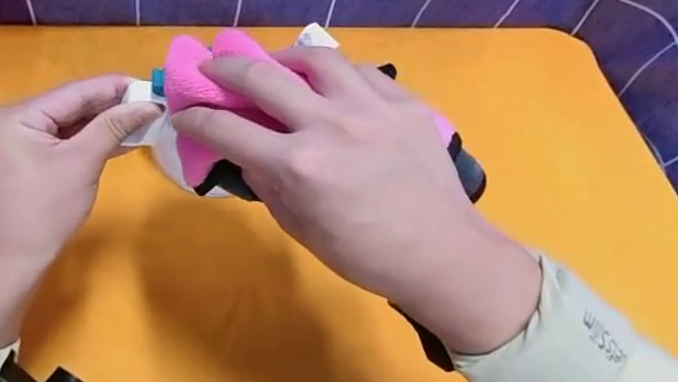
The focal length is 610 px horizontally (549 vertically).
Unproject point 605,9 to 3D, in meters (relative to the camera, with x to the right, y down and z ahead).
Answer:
(0.296, -0.227, 0.712)

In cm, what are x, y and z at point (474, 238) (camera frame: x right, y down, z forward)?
(5.5, 2.2, 26.7)

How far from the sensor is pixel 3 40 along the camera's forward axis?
57.5 cm

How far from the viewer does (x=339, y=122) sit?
24.4 centimetres

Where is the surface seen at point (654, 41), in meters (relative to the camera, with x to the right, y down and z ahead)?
(0.333, -0.178, 0.686)

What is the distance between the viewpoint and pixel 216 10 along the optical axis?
2.045 feet

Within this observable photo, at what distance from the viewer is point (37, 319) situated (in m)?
0.44

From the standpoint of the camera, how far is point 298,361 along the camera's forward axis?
47.6cm

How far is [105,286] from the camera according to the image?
467 mm

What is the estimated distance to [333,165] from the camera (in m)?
0.24

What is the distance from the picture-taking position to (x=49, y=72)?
22.04 inches

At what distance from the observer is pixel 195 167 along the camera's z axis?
29.6 cm

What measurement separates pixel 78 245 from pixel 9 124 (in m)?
0.20
